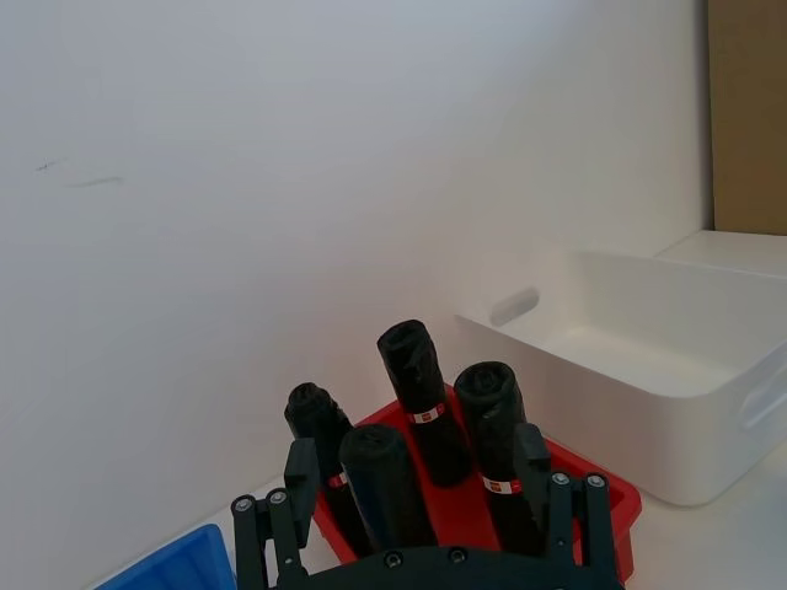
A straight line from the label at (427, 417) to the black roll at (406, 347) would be 69 mm long.
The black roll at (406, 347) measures 36 mm across.
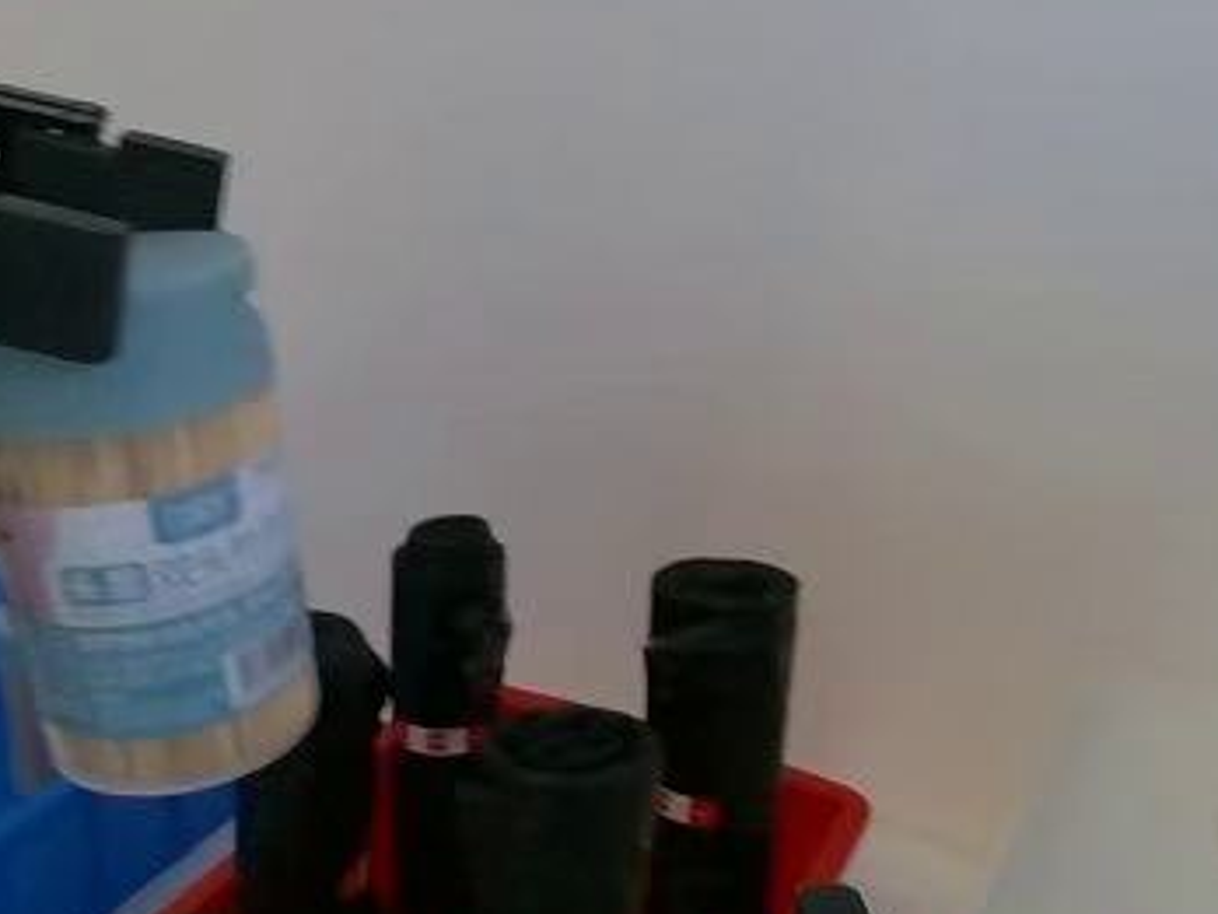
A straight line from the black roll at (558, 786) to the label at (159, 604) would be 147 mm long.
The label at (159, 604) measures 43 mm across.
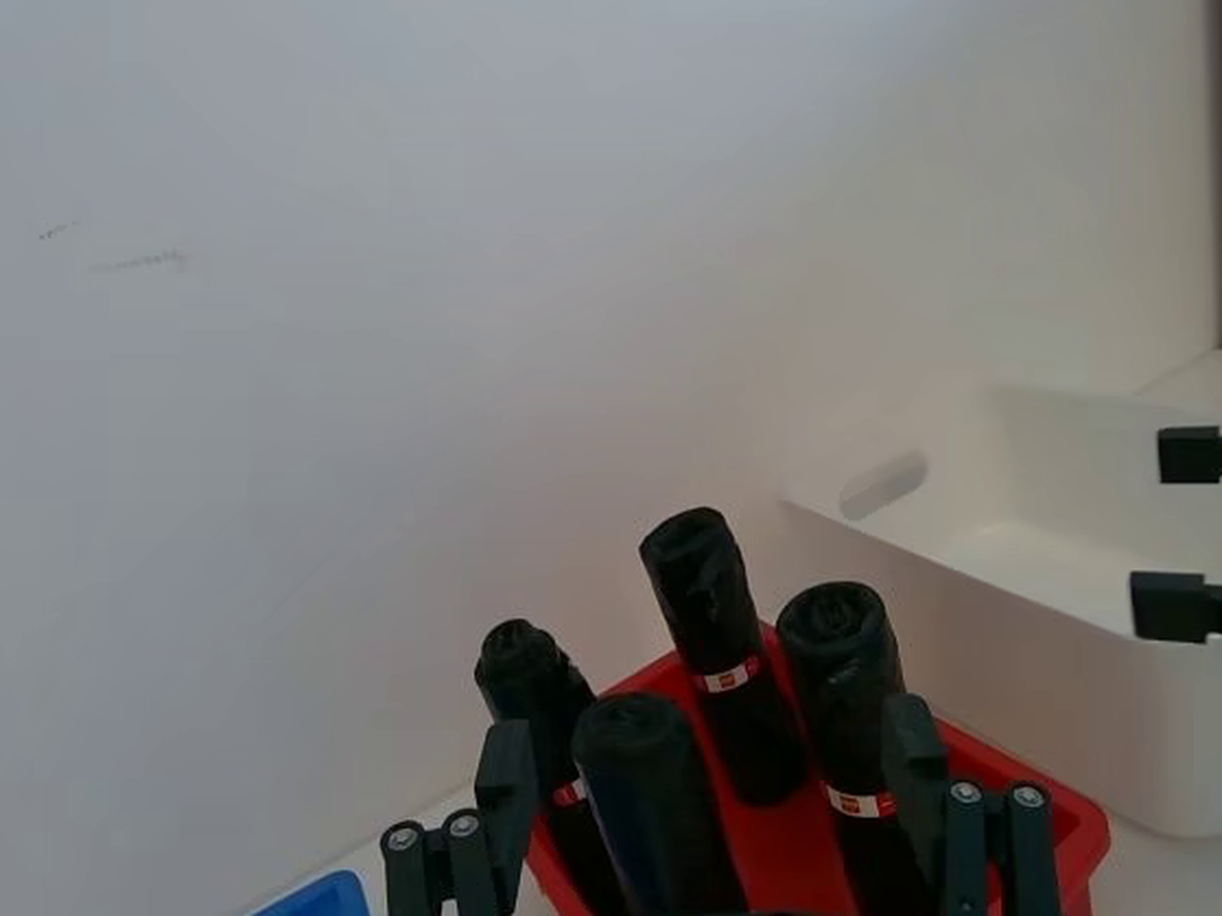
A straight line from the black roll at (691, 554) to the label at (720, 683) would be 71 mm long.
